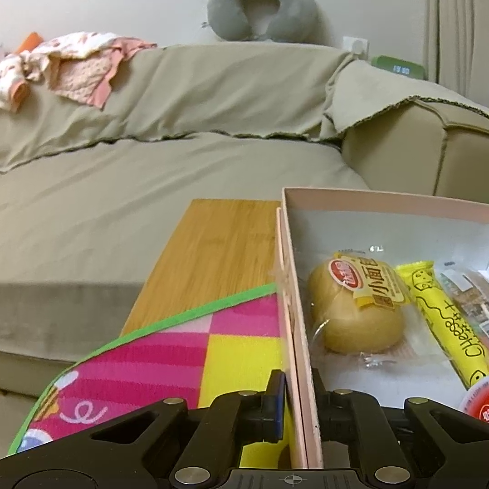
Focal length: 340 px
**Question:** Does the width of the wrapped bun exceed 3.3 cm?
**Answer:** Yep.

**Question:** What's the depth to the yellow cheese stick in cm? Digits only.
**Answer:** 20.1

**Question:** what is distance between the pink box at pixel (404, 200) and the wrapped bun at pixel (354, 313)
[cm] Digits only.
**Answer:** 10.0

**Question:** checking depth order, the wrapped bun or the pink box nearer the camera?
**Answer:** wrapped bun

